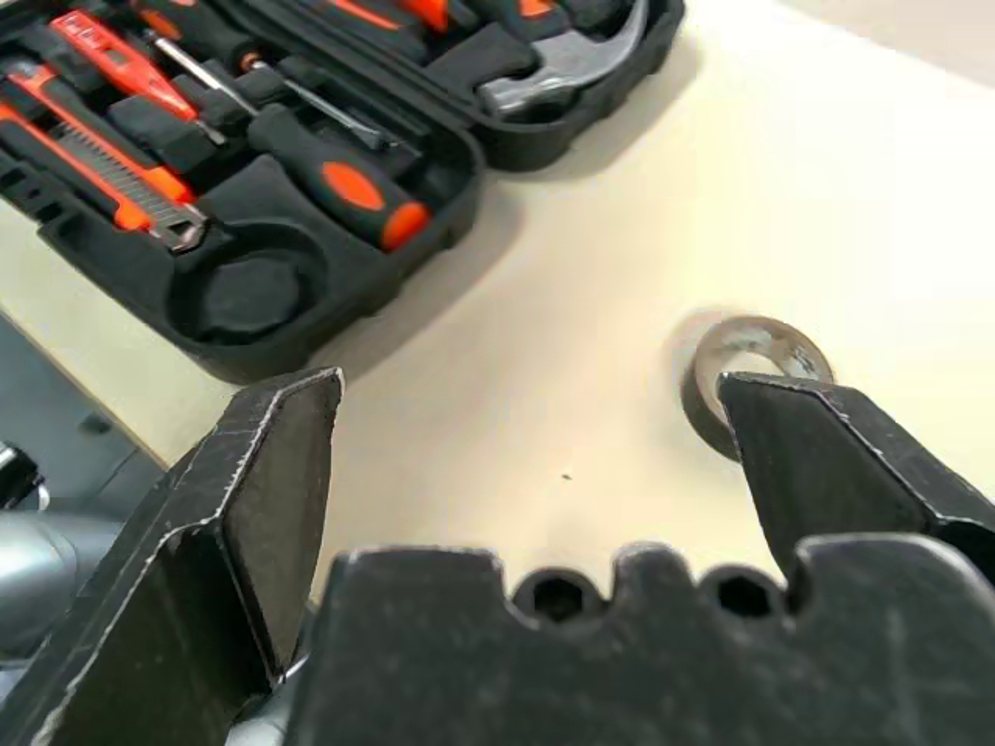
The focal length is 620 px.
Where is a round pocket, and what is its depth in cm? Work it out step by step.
Pixel: (247, 291)
Edge pixels: (178, 329), (318, 248)
Apparent span = √((318 - 178)² + (329 - 248)²) = 162 px
Real span ≈ 5.9 cm
Depth = focal length × real span / apparent span = 620 × 5.9 / 162 = 22.6 cm
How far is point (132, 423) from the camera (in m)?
0.233
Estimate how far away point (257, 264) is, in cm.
23.9
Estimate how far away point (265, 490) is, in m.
0.067
